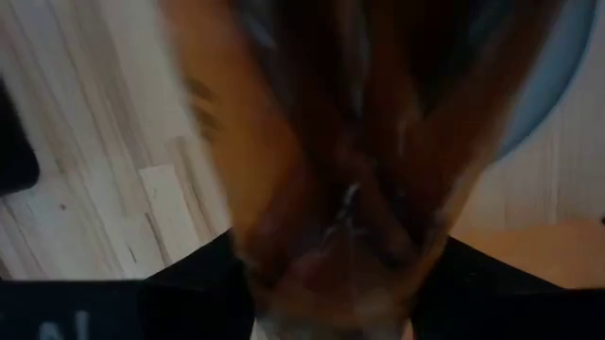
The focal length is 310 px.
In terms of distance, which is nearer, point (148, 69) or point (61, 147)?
point (148, 69)

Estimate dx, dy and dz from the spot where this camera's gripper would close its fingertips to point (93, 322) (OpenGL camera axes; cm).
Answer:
(-3.4, 0.2, 7.5)

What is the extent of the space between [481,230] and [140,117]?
1.198 ft

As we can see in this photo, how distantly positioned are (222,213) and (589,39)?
0.358 meters

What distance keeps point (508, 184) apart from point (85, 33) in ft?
1.413

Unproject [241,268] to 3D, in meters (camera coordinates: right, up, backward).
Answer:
(-0.015, -0.023, -0.073)

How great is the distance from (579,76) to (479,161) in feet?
0.339

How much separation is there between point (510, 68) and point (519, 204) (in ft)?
0.430

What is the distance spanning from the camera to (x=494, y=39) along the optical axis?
0.242 m

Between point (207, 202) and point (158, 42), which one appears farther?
point (207, 202)

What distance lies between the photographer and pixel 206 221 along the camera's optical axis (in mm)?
339

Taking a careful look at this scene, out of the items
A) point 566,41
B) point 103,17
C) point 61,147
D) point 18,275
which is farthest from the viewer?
point 18,275

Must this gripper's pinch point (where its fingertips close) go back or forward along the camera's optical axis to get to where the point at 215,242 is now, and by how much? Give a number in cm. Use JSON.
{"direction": "back", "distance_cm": 3.2}

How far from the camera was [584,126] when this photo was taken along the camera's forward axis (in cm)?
26.8

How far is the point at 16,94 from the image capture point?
0.318 m

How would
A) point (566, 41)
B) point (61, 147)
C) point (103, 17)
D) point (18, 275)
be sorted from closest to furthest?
1. point (566, 41)
2. point (103, 17)
3. point (61, 147)
4. point (18, 275)

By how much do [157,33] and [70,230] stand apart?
261 millimetres

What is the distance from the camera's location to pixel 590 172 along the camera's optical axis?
281mm

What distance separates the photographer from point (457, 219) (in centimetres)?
30.7

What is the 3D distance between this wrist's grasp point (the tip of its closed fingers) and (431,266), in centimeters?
4.0

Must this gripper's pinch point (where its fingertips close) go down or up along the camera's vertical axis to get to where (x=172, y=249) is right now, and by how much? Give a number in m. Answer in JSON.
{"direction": "down", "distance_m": 0.071}

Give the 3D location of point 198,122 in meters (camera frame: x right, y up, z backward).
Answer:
(-0.105, 0.051, -0.305)

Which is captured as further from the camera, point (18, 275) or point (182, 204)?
point (18, 275)

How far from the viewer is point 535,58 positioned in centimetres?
24.8

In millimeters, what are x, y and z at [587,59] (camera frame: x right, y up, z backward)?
(234, 94, -251)

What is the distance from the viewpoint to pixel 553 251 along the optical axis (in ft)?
0.866

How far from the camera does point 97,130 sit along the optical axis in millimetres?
320
